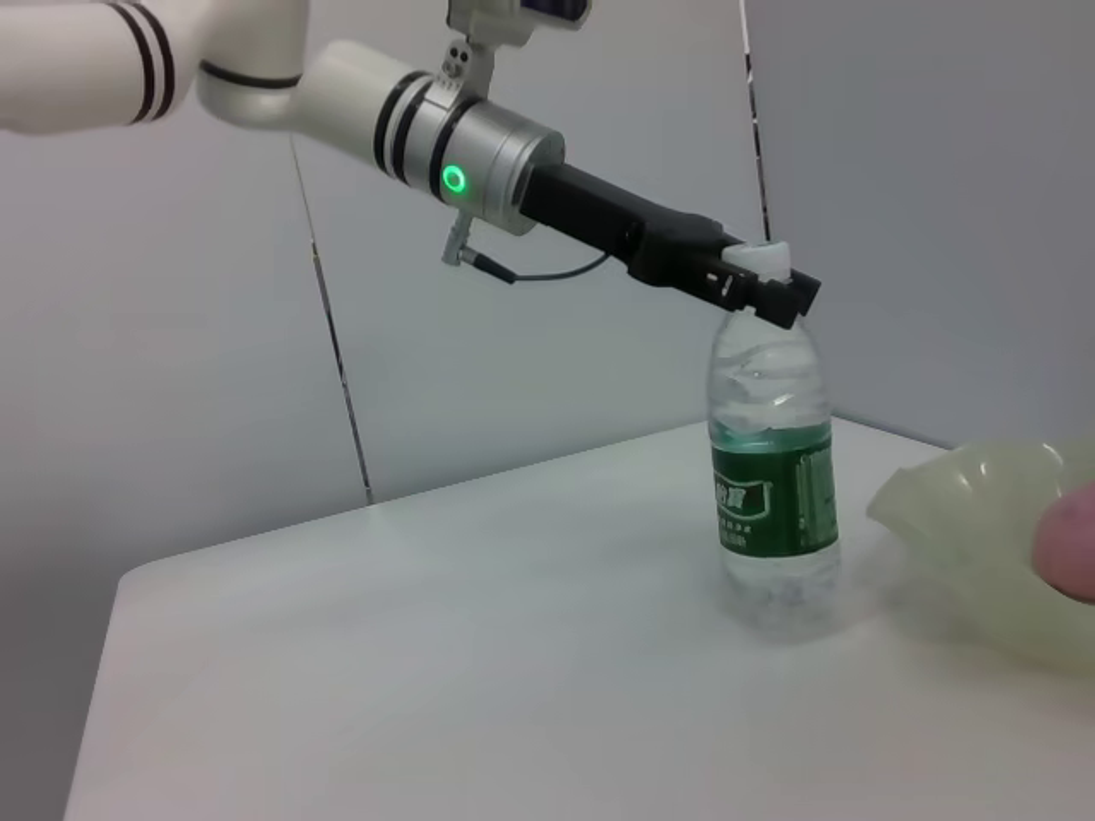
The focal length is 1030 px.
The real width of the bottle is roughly 55 millimeters.
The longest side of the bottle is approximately 160 millimeters.
